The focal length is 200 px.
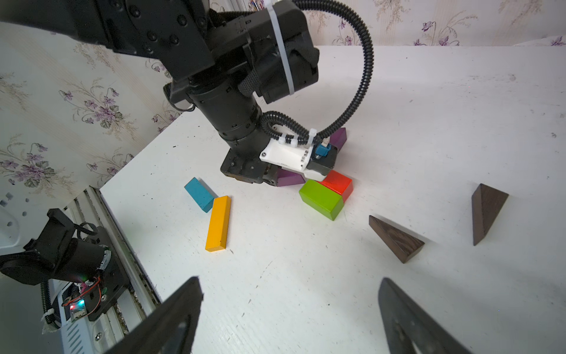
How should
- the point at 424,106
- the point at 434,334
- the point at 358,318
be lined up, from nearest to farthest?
the point at 434,334 < the point at 358,318 < the point at 424,106

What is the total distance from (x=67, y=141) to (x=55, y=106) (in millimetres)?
79

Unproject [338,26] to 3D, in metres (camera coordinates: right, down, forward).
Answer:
(0.161, -0.416, 0.592)

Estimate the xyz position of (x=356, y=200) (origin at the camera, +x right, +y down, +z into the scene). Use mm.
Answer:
(111, 35, 306)

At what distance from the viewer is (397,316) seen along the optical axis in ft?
0.25

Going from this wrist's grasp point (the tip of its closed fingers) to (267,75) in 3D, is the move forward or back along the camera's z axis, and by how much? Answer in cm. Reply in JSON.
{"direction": "forward", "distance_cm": 10.1}

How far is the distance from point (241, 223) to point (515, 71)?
0.55m

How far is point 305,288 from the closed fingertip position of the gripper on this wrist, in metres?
0.19

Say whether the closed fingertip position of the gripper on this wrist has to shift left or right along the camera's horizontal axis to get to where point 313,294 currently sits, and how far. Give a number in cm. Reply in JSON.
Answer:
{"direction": "right", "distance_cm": 3.7}

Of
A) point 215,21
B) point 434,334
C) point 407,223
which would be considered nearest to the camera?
point 434,334

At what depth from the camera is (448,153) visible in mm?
303

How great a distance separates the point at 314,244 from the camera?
0.29m

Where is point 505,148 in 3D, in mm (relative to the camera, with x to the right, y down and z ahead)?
(315, -36, 282)

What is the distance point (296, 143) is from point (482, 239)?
243 mm

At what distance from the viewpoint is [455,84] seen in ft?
1.23

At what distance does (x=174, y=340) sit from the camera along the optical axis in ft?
0.27

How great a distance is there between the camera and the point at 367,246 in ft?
0.87

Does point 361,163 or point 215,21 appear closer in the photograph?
point 215,21

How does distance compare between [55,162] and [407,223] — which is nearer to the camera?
[407,223]

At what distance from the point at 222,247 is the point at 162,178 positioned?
0.28 meters

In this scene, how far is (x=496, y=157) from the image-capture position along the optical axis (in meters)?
0.28

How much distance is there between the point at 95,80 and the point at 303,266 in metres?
0.67

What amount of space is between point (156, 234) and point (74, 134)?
1.244ft

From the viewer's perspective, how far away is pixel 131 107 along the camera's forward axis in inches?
23.31

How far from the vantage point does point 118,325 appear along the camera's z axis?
30.7 centimetres

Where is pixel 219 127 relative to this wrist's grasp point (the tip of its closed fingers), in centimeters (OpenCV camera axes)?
(-7.3, -10.1, 12.7)
